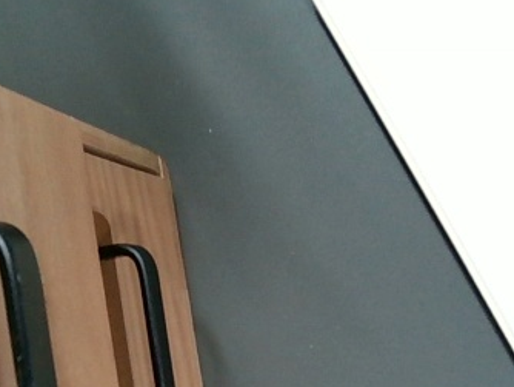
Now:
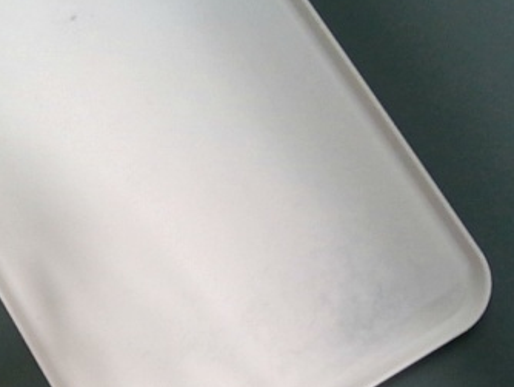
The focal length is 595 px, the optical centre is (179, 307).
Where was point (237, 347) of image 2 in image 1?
out of view
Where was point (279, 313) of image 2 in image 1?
out of view
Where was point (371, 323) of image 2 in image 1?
out of view
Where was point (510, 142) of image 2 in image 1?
out of view
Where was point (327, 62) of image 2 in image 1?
out of view
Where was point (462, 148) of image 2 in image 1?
out of view
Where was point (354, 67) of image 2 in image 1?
out of view
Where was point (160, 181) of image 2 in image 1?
out of view
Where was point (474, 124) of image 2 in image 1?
out of view
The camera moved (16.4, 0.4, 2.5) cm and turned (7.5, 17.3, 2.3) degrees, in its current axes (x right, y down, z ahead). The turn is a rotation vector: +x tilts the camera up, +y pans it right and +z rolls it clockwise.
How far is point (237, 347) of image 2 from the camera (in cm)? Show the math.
Match in image 1: out of view, so can't triangulate
Depth by eye: about 36.8 cm
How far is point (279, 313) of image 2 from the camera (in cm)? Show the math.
Match in image 1: out of view, so can't triangulate
Depth by eye: about 36.5 cm
